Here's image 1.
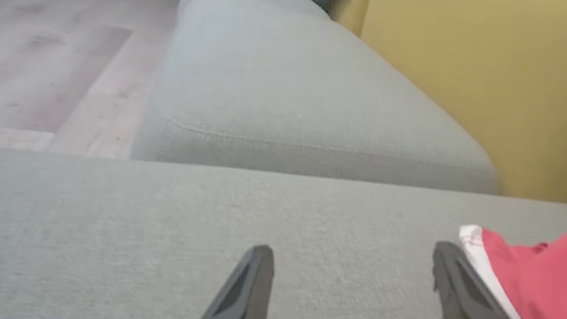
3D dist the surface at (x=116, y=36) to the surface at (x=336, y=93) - 168.4 cm
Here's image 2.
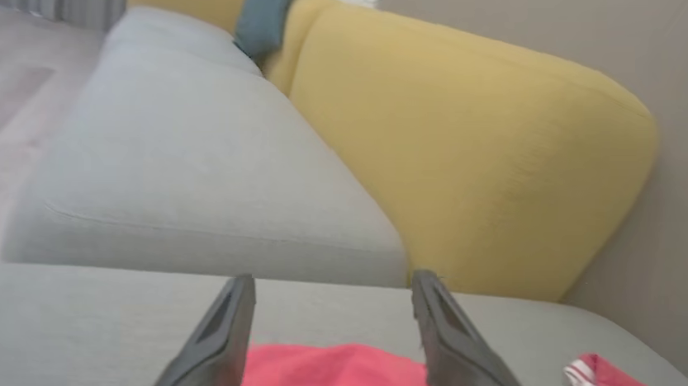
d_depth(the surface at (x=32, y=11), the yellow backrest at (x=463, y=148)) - 218.9 cm
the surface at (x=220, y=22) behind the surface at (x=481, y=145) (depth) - 189.7 cm
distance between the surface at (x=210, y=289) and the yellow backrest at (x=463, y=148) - 46.9 cm
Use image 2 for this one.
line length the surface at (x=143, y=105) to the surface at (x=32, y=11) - 297.5 cm
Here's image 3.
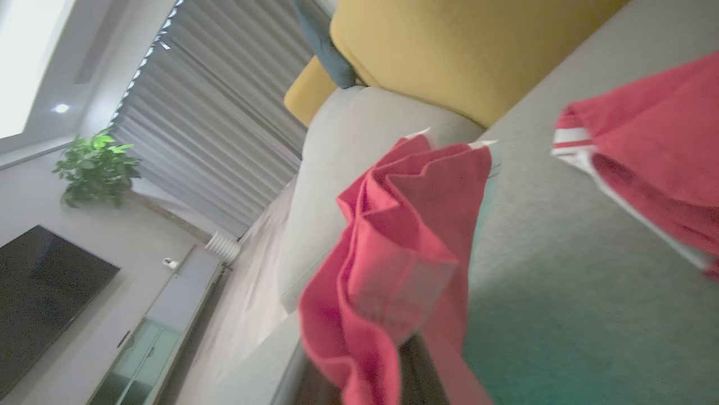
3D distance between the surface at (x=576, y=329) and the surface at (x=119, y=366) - 252.1 cm
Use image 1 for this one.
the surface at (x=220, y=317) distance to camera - 7.9 cm
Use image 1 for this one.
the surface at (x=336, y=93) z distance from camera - 68.3 cm
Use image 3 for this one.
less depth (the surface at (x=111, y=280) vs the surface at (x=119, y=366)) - the surface at (x=119, y=366)
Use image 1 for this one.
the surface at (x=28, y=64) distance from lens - 156.7 cm
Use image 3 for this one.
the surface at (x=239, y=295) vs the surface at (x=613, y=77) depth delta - 206.4 cm
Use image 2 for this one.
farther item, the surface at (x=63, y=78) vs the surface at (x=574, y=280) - the surface at (x=63, y=78)
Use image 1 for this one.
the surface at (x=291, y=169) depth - 55.9 cm
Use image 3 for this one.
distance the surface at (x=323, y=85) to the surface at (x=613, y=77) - 262.6 cm
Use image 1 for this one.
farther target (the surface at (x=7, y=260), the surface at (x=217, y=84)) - the surface at (x=217, y=84)
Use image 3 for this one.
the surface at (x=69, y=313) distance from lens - 192.2 cm
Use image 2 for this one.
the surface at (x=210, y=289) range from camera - 35.3 cm
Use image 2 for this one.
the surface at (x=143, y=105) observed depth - 76.3 cm
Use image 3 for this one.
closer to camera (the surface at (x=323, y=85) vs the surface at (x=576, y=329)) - the surface at (x=576, y=329)
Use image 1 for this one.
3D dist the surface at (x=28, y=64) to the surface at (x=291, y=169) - 136.4 cm
